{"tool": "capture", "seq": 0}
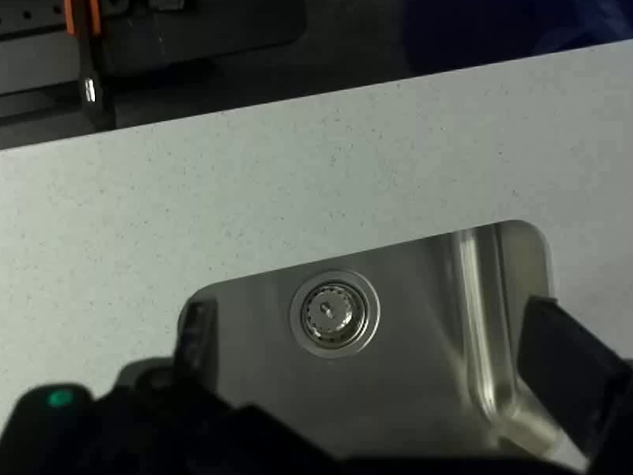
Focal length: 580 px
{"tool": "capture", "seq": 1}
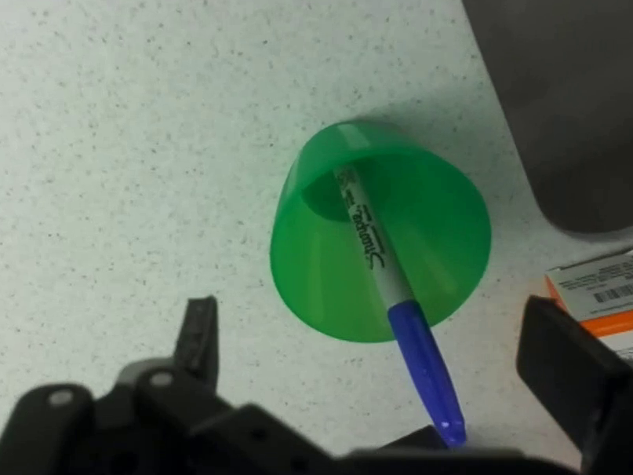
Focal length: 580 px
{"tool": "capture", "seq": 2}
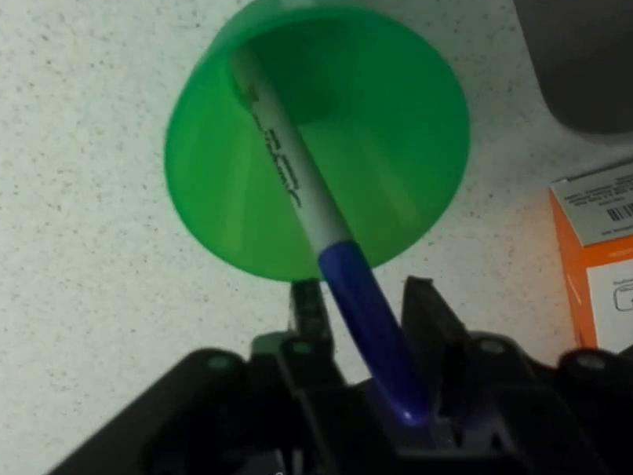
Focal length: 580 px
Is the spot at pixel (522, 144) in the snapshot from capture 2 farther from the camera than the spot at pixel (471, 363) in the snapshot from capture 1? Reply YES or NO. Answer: NO.
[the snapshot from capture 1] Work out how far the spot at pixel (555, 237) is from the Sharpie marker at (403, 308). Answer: 15.0 centimeters.
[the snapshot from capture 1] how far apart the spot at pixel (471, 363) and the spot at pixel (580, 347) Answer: 20.9 centimeters.
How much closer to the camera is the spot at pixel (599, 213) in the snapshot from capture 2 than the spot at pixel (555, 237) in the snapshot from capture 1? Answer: 7.2 centimeters.
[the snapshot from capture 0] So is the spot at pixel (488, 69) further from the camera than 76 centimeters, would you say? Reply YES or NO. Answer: NO.
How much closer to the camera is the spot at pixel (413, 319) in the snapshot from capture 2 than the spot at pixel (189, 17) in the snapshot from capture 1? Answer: 7.3 centimeters.
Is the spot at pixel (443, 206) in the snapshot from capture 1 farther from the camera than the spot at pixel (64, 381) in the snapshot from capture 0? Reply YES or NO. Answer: NO.
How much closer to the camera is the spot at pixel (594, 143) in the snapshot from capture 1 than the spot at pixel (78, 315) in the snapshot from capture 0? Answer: 21.1 centimeters.
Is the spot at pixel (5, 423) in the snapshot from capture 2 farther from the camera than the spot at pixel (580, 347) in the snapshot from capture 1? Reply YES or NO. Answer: YES.
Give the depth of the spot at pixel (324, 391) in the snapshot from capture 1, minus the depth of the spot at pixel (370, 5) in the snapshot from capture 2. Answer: 13.5 centimeters.
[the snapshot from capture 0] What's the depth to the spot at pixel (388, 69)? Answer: 137.7 centimeters.
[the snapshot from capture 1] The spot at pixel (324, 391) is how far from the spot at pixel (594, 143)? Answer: 19.1 centimeters.
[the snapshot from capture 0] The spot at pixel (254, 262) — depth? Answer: 53.2 centimeters.
